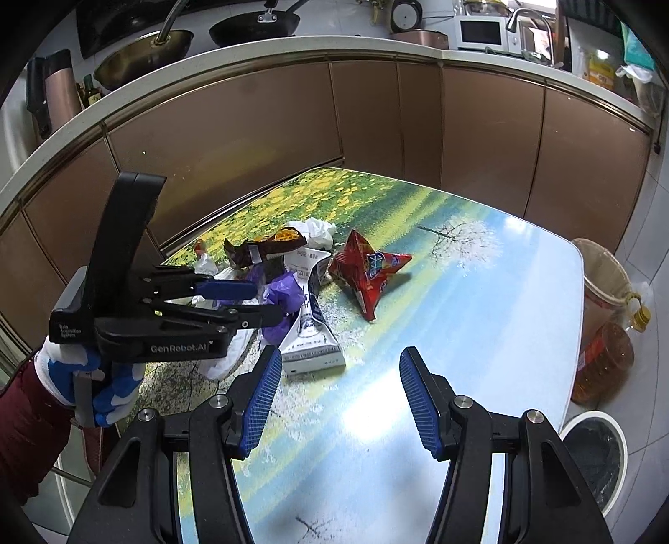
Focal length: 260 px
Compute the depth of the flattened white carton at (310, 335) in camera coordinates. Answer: 0.206 m
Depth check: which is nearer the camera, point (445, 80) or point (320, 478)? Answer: point (320, 478)
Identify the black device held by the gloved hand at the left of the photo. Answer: It is a black hand-held gripper labelled GenRobot.
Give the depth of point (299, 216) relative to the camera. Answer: 0.414 m
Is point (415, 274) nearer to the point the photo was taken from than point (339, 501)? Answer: nope
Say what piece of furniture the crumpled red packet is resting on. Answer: The crumpled red packet is resting on a table with a printed landscape design.
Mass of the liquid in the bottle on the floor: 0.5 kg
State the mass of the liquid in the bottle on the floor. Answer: 0.5 kg
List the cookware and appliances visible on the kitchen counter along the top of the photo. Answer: Two pans and a white microwave
